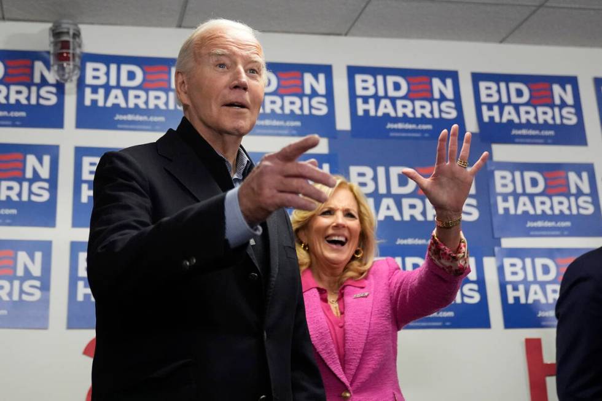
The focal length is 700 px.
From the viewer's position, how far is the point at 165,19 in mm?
3617

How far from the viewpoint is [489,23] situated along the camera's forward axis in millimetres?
3869

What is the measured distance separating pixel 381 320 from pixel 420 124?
5.31 feet

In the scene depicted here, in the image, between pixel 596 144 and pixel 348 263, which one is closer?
pixel 348 263

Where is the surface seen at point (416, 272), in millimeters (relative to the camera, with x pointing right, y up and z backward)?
(397, -248, -2414)

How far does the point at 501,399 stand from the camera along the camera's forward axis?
3.53 meters

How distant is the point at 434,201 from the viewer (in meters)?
1.79

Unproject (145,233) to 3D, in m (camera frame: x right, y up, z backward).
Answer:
(-0.23, -0.05, -1.06)

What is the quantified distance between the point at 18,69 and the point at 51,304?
1.19 metres

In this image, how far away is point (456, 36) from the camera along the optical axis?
3998 mm

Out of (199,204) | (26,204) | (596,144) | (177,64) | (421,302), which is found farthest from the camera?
(596,144)

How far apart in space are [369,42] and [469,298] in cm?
151

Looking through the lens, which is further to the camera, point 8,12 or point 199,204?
point 8,12

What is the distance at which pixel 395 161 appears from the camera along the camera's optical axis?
372cm

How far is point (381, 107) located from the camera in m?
3.81

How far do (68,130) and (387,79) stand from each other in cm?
171

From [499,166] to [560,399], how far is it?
6.27ft

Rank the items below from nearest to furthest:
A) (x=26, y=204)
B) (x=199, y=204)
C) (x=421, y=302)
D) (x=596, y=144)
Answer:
1. (x=199, y=204)
2. (x=421, y=302)
3. (x=26, y=204)
4. (x=596, y=144)

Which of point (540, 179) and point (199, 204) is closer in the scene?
point (199, 204)

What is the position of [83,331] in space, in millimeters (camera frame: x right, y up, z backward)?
(-991, -600, -3195)

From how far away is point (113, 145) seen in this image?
11.3 feet

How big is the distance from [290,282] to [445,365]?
2317mm

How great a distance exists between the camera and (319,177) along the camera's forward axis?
1.00 metres
